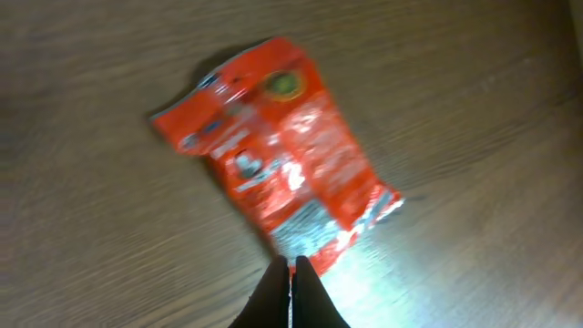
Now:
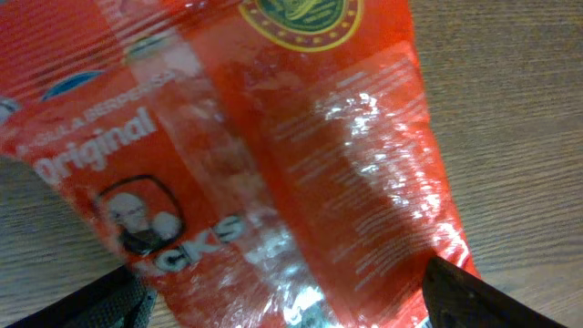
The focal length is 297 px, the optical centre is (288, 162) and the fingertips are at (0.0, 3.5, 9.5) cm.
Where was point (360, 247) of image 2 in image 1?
[329, 171]
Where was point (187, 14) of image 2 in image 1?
[244, 96]
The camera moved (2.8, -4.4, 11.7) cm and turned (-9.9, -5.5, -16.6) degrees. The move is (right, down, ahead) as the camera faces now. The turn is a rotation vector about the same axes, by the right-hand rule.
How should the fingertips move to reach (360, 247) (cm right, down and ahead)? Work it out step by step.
Same point in image 1: (329, 171)
Lens distortion: small
Corrected for the turn = (329, 171) rotated by (9.9, 5.5, 16.6) degrees = (362, 136)
Disparity in y = 136 - 247 = -111 px
Pixels from centre = 136 - 162 = -26 px
Depth = (focal length * move down - pixels from centre * move ahead) / disparity = (297 * (-4.4) - (-26) * 11.7) / (-111) = (-1306.8 - (-304.2)) / (-111) = -1002.6 / (-111) = 9.0 cm
Right of the camera = (x - centre x) * depth / focal length = (360 - 288) * 9.0 / 297 = 2.2 cm
Down from the camera = (y - centre y) * depth / focal length = (247 - 162) * 9.0 / 297 = 2.6 cm
From the fingertips = (right, down, depth) - fingertips = (2.2, 2.6, 9.0) - (0.0, 3.5, 9.5) = (2.2, -0.9, -0.5) cm
Between the fingers? maybe
